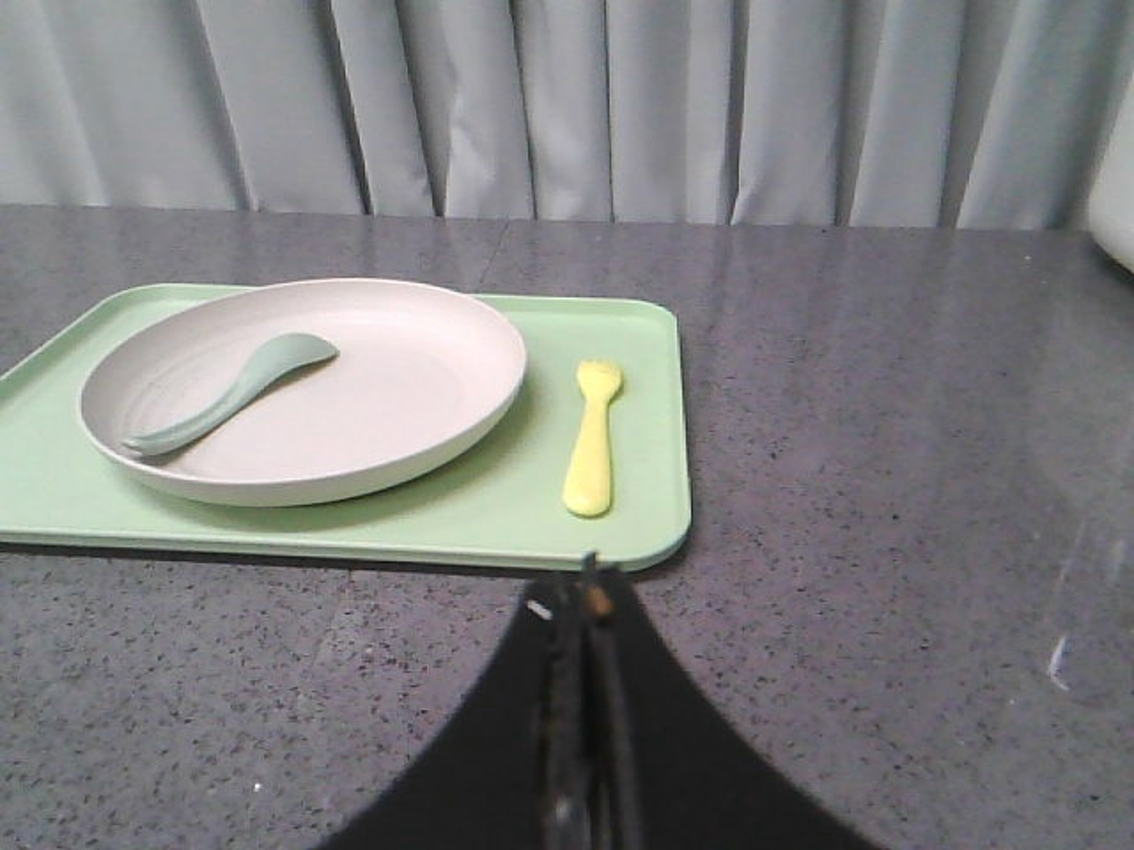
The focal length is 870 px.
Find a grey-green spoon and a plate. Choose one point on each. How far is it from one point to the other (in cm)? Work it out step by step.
Grey-green spoon: at (286, 353), depth ≈ 49.5 cm
Plate: at (422, 376), depth ≈ 49.8 cm
Difference in the image plane ≈ 7.7 cm
Depth difference = 49.8 − 49.5 = 0.3 cm
Straight-line distance = √(difference in the image plane² + depth difference²) = √(7.7² + 0.3²) = 7.7 cm
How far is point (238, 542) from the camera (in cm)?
36.0
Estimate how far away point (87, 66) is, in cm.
74.3
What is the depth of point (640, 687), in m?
0.084
